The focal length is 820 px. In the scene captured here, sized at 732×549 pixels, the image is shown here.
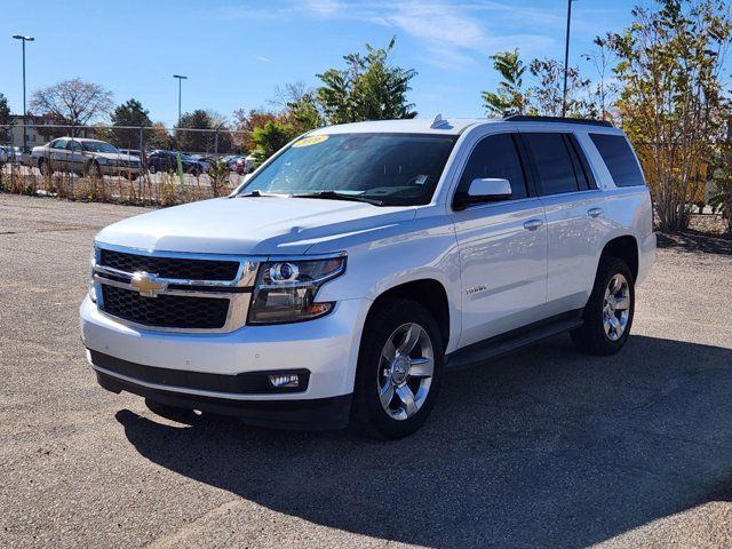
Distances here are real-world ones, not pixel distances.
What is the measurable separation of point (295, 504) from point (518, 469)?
49.8 inches

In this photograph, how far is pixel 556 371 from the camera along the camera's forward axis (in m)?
6.61

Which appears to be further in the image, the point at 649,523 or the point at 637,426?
the point at 637,426

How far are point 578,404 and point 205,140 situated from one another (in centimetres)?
1866

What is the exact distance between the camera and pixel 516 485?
4.25m

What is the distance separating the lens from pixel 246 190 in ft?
20.2

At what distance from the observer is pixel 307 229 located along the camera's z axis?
4.45m

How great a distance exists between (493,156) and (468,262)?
100 centimetres

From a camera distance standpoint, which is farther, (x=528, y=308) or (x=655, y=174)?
(x=655, y=174)

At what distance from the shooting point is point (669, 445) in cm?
488

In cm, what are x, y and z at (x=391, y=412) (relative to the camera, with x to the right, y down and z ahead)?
(15, 81, 483)

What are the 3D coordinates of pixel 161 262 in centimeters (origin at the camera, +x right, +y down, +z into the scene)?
(-110, -6, 442)

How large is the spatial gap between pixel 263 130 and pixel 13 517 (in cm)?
1672

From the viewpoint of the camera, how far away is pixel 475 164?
18.4 ft

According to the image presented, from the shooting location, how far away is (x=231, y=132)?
72.3 feet

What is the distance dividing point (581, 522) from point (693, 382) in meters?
2.91

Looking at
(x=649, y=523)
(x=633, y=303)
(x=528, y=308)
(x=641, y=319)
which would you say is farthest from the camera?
(x=641, y=319)

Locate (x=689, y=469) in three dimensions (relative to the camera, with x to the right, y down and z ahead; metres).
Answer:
(1.77, 1.07, 4.50)

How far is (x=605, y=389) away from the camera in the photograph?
6.08m

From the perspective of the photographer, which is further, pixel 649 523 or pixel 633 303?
pixel 633 303

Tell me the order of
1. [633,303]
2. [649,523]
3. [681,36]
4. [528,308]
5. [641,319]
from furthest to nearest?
1. [681,36]
2. [641,319]
3. [633,303]
4. [528,308]
5. [649,523]

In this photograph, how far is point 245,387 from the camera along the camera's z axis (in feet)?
13.9

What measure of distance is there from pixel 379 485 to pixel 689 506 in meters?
1.53
